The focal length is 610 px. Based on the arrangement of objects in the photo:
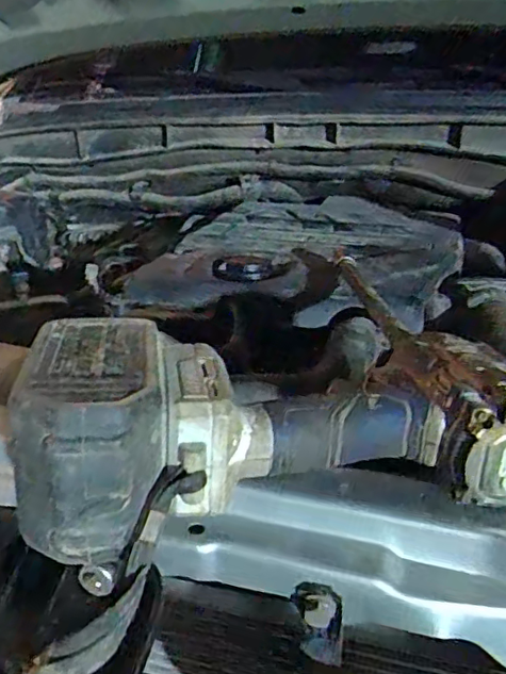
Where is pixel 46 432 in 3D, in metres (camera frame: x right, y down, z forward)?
(-0.082, 0.038, 0.243)

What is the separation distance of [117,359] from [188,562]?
113 mm

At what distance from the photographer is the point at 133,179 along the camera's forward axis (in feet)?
3.555

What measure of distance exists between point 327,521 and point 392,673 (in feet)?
0.341

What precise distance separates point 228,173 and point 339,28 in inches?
10.74

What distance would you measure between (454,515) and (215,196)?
32.40 inches

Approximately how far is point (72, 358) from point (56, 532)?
8.0 centimetres

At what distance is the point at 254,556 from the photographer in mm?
307

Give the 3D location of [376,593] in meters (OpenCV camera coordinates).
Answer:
(0.059, 0.122, 0.292)

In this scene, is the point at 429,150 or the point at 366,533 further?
the point at 429,150

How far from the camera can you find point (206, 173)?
3.371 ft

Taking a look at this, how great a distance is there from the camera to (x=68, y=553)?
259mm

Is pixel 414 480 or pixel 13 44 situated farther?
pixel 13 44

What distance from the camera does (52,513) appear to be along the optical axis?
0.833ft

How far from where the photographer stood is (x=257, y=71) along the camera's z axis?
1057 mm

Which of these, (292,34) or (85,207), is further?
(85,207)

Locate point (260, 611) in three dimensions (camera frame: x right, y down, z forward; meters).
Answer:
(0.004, 0.158, 0.353)

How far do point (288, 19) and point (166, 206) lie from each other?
1.235 ft

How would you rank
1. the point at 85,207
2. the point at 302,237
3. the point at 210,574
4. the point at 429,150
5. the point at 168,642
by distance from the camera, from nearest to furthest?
the point at 210,574, the point at 168,642, the point at 302,237, the point at 429,150, the point at 85,207

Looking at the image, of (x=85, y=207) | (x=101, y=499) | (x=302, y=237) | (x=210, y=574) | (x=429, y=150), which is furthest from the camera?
(x=85, y=207)

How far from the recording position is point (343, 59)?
936mm

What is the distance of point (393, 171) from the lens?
93.4cm

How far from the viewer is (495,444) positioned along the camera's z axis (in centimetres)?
28.4
